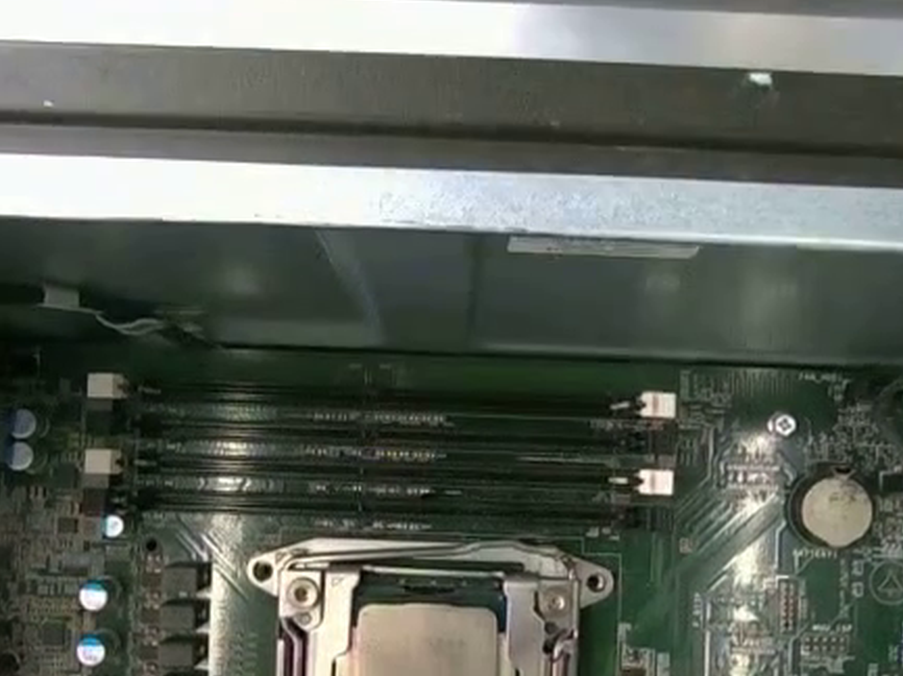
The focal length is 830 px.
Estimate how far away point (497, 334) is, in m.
0.21
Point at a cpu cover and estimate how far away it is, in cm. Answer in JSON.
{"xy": [432, 585], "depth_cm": 23.1}
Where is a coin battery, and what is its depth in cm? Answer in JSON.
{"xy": [828, 505], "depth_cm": 23.0}
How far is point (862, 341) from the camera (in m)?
0.20
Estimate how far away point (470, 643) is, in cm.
22.5
